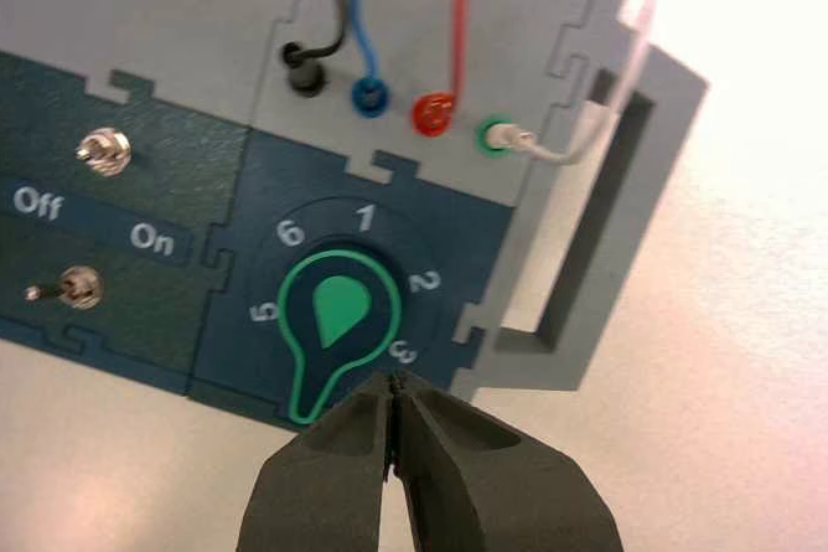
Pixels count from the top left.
What gripper opening do I need for the top switch at (103, 149)? Answer in inches.
=> 0.7
What's the camera's distance to the bottom switch at (72, 287)? Answer in inches.
=> 8.1
